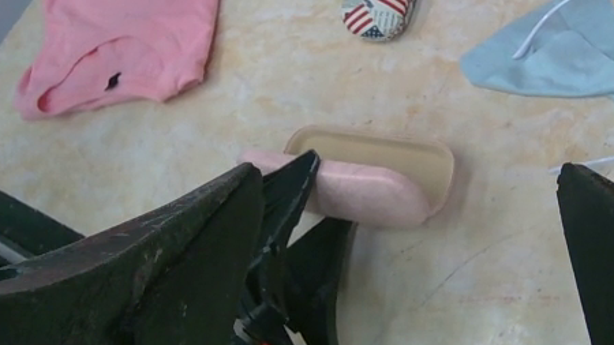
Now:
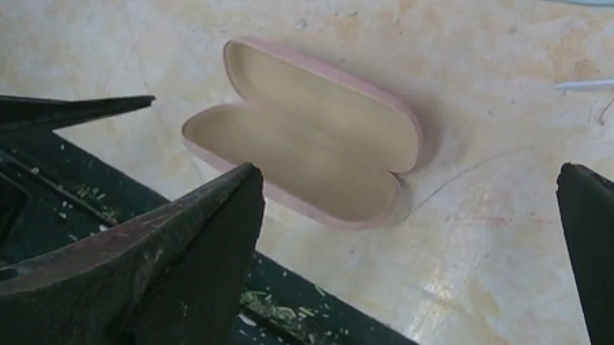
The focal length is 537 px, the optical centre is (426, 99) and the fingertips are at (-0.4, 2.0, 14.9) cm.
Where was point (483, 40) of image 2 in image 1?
[483, 135]
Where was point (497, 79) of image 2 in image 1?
[497, 169]
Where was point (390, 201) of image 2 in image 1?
[407, 287]
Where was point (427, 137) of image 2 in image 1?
[438, 226]
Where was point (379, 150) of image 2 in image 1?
[397, 240]
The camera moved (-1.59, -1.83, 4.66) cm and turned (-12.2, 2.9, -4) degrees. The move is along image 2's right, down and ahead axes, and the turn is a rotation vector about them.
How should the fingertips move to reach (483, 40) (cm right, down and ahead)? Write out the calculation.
Same point in image 1: (483, 135)
Lens distortion: small
Corrected for the turn = (483, 135) rotated by (12.2, -2.9, 4) degrees = (457, 23)
Disparity in x = 457 - 483 = -26 px
Pixels from centre = 457 - 426 = 31 px
Depth = (focal length * move right - pixels from centre * move ahead) / disparity = (537 * (-1.59) - 31 * 4.66) / (-26) = (-853.83 - 144.46) / (-26) = -998.29 / (-26) = 38.4 cm
Right of the camera = (x - centre x) * depth / focal length = (483 - 426) * 38.4 / 537 = 4.1 cm
Down from the camera = (y - centre y) * depth / focal length = (40 - 99) * 38.4 / 537 = -4.2 cm
From the fingertips = (right, down, depth) - fingertips = (4.1, -4.2, 38.4) - (-0.4, 2.0, 14.9) = (4.5, -6.2, 23.5) cm
Would closing now pinch that exact spot? no
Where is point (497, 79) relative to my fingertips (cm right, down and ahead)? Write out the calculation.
Same point in image 1: (497, 169)
Lens distortion: small
Corrected for the turn = (497, 169) rotated by (12.2, -2.9, 4) degrees = (468, 58)
Disparity in x = 468 - 497 = -29 px
Pixels from centre = 468 - 426 = 42 px
Depth = (focal length * move right - pixels from centre * move ahead) / disparity = (537 * (-1.59) - 42 * 4.66) / (-29) = (-853.83 - 195.72) / (-29) = -1049.55 / (-29) = 36.2 cm
Right of the camera = (x - centre x) * depth / focal length = (497 - 426) * 36.2 / 537 = 4.8 cm
Down from the camera = (y - centre y) * depth / focal length = (79 - 99) * 36.2 / 537 = -1.3 cm
From the fingertips = (right, down, depth) - fingertips = (4.8, -1.3, 36.2) - (-0.4, 2.0, 14.9) = (5.2, -3.3, 21.3) cm
Would closing now pinch that exact spot? no
